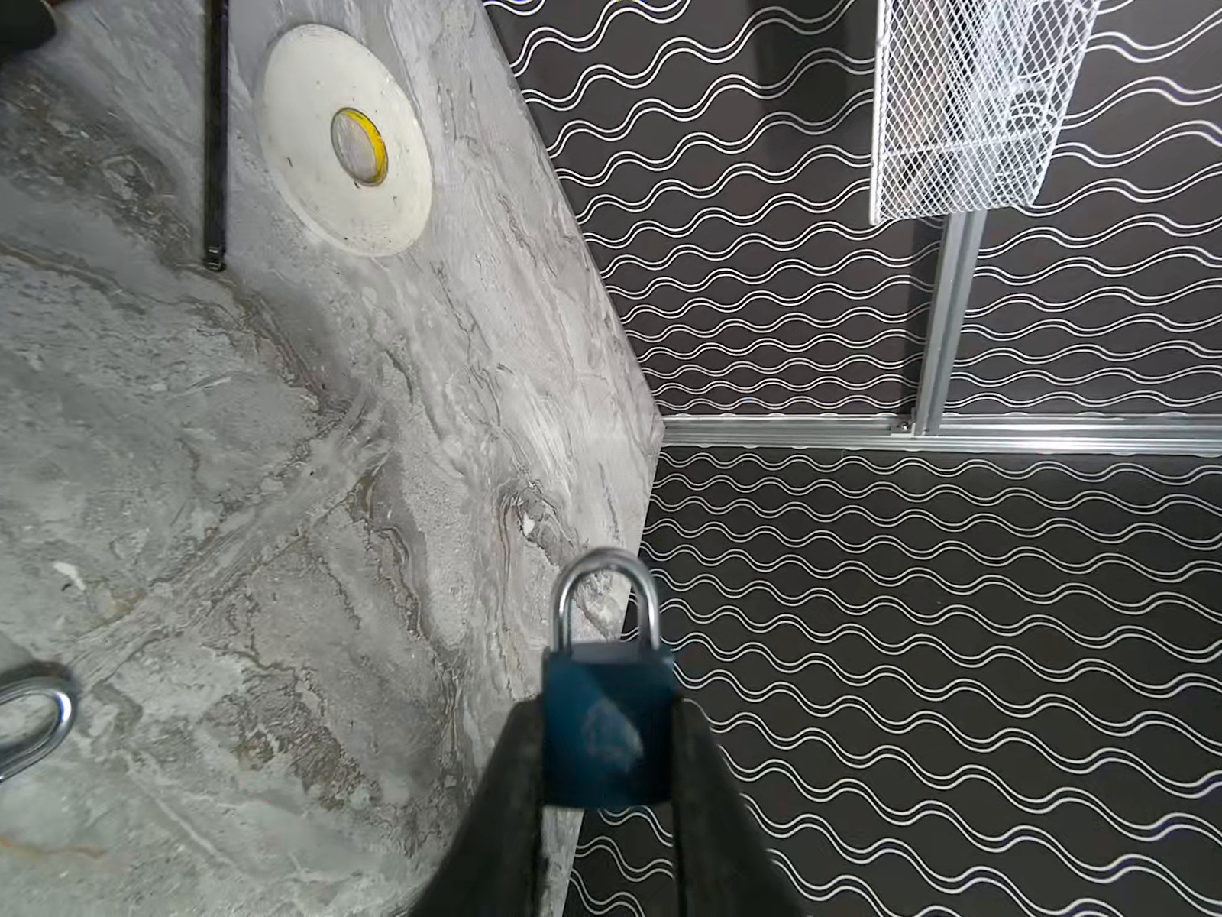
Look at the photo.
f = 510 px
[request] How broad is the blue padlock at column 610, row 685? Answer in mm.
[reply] 23 mm.
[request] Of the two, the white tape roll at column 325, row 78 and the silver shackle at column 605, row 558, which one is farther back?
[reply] The white tape roll.
